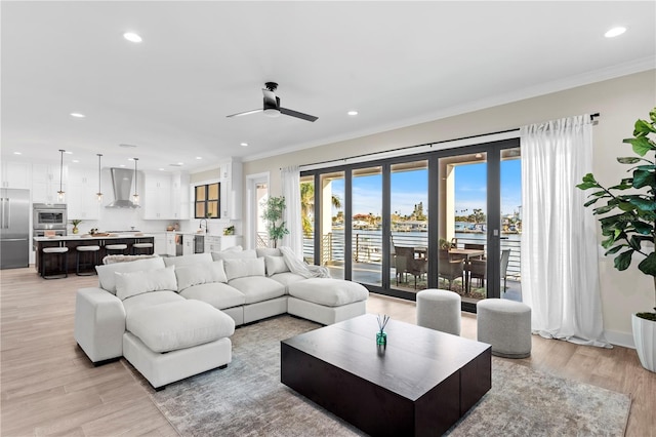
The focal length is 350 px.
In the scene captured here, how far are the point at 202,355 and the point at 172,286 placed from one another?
141 cm

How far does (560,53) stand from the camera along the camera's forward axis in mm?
3217

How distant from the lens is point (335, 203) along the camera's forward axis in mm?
6648

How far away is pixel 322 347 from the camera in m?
2.55

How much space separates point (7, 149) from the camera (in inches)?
293

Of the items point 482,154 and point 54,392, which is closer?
point 54,392

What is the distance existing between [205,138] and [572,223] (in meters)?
5.93

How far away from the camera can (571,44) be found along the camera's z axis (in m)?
3.04

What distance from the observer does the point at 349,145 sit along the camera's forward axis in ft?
20.5

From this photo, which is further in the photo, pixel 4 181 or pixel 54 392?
pixel 4 181

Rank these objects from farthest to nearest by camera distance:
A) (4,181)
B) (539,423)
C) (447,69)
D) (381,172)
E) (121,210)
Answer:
1. (121,210)
2. (4,181)
3. (381,172)
4. (447,69)
5. (539,423)

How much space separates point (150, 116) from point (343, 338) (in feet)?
14.3

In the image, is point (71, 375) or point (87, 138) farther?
point (87, 138)

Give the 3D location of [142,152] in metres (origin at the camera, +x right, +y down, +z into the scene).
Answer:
(-4.16, -1.49, 7.83)

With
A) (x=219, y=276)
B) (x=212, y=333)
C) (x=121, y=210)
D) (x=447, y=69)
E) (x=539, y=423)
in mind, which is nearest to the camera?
(x=539, y=423)

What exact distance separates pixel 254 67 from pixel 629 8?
121 inches

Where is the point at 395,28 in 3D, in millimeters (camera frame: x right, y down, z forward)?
(535, -1515, 2771)

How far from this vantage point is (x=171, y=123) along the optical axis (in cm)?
550

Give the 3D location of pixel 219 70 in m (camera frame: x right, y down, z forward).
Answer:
(-1.09, -1.50, 3.52)

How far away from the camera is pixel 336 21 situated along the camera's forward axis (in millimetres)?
2652

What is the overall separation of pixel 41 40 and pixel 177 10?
4.60 ft

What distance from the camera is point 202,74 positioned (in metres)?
3.62

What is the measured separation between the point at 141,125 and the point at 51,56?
94.4 inches
